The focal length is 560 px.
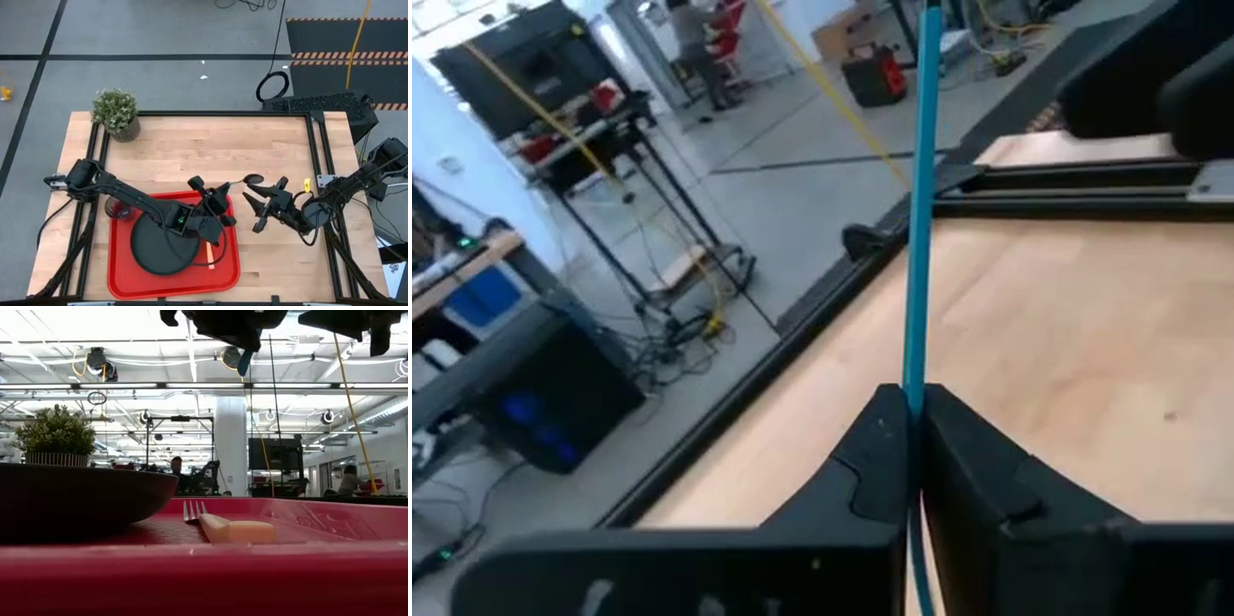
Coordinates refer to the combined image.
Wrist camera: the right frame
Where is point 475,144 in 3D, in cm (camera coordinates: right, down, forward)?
(-254.9, -120.0, 426.0)

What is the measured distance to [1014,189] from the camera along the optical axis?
1.982 ft

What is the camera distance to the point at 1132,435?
314mm

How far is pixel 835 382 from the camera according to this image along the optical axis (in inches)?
19.69

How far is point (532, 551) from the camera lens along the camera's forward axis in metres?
0.037

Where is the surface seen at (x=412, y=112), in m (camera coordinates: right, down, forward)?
(-2.827, -1.356, 4.047)

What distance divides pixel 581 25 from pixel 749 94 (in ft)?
13.958

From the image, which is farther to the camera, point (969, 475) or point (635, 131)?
point (635, 131)

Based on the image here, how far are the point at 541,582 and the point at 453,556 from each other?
279.9 centimetres

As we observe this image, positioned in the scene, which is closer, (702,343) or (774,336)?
(774,336)

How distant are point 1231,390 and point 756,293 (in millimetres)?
2587

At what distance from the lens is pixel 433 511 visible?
2638 millimetres

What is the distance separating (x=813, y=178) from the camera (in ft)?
12.437

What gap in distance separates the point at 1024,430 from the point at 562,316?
2291 millimetres

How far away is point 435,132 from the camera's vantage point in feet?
13.523

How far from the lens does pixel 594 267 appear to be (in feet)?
12.003

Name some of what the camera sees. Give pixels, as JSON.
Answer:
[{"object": "spoon", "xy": [916, 204]}]

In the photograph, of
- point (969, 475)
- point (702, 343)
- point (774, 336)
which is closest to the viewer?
point (969, 475)
